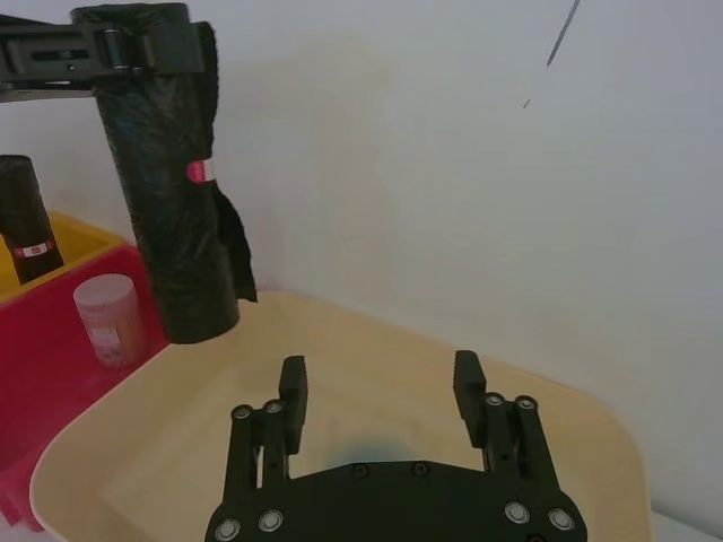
How far back from the lens is pixel 38,111?
~478 mm

Could you estimate how far the small red sticker at 199,171 is from the camera?
~208 mm

what is distance of pixel 704,510 to the camera
~339 mm

So how far away from us is the garbage bag at 168,191 in this picture?
~203 mm

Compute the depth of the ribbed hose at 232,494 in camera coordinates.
This photo doesn't show any ribbed hose.

